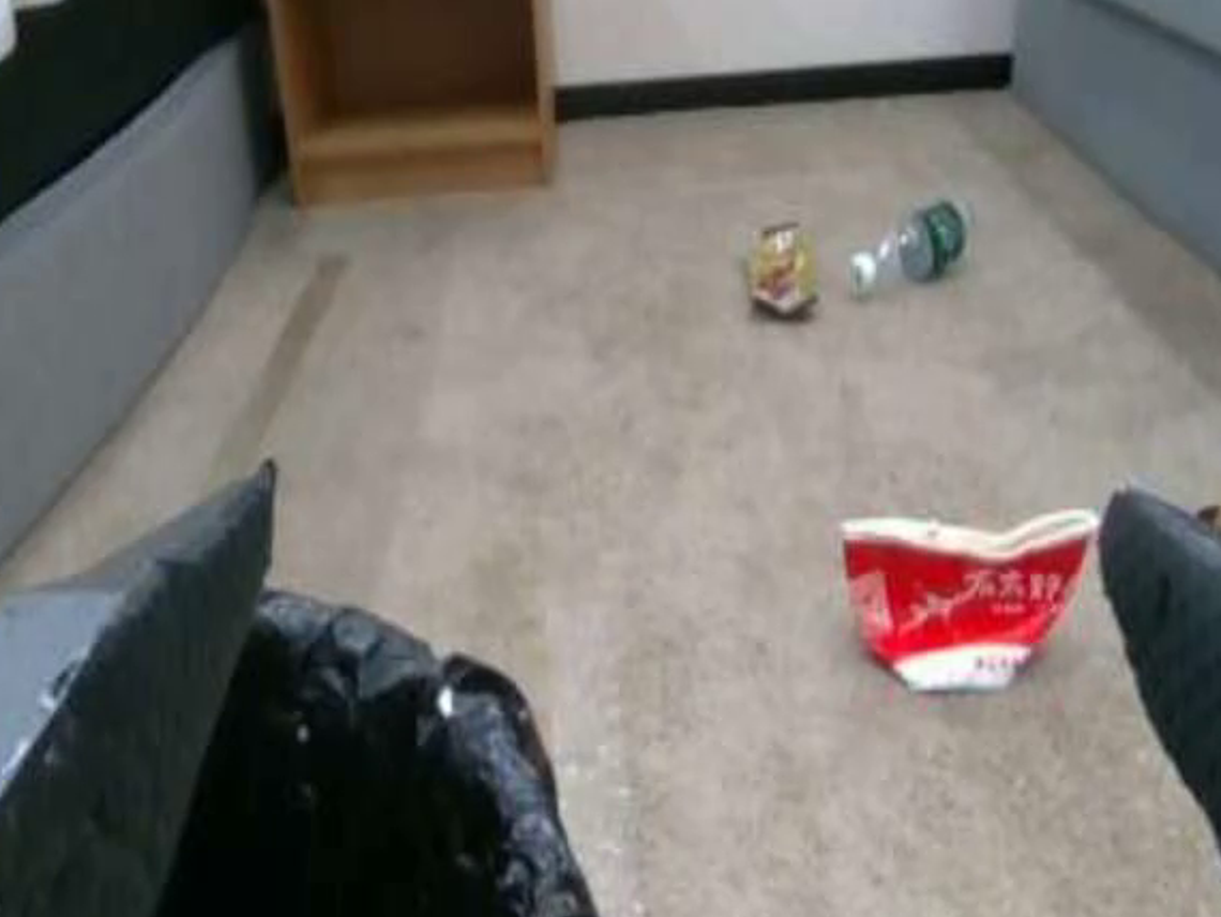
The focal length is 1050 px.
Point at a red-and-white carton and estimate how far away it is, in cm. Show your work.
Location: (965, 596)
Edges: (853, 606), (1071, 599)
Apparent span = √((1071 - 853)² + (606 - 599)²) = 218 px
Physical span ≈ 14.8 cm
Distance from the camera = focal length · physical span / apparent span = 1050 · 14.8 / 218 = 71.3 cm
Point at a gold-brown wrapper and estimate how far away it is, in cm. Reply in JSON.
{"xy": [780, 271], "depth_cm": 125.5}
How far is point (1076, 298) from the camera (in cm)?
118.5
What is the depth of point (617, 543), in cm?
86.7
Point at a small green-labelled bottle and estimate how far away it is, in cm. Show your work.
Location: (911, 247)
Edges: (855, 297), (967, 215)
Apparent span = √((967 - 855)² + (297 - 215)²) = 139 px
Physical span ≈ 15.9 cm
Distance from the camera = focal length · physical span / apparent span = 1050 · 15.9 / 139 = 120.1 cm
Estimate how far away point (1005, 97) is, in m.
1.848
